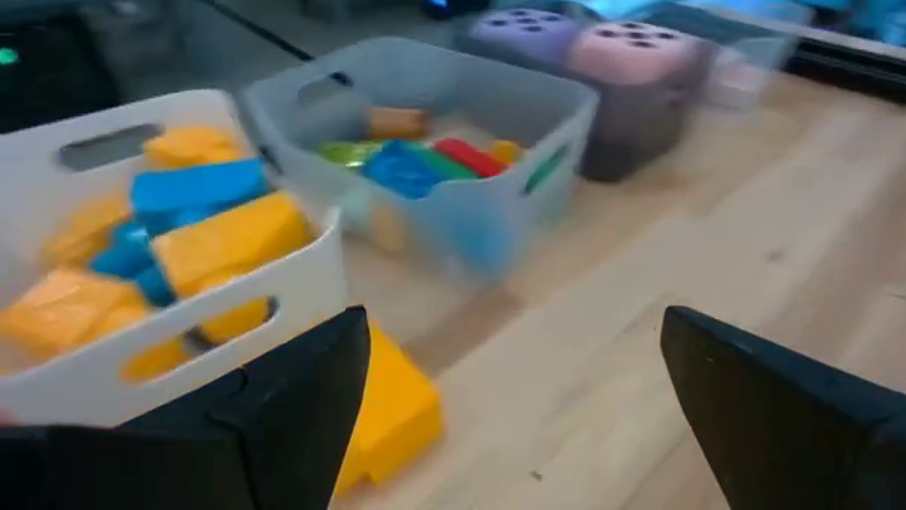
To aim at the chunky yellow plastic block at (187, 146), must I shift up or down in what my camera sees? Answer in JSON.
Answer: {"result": "up"}
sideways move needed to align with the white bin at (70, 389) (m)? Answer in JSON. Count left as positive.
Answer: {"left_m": 0.150}
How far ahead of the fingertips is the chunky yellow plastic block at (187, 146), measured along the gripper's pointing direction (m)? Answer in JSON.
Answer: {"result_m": 0.185}
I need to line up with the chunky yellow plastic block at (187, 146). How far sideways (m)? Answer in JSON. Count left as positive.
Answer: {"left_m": 0.182}
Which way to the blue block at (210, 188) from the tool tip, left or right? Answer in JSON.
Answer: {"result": "left"}
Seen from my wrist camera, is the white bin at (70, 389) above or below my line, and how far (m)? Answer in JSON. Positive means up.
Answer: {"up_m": -0.046}
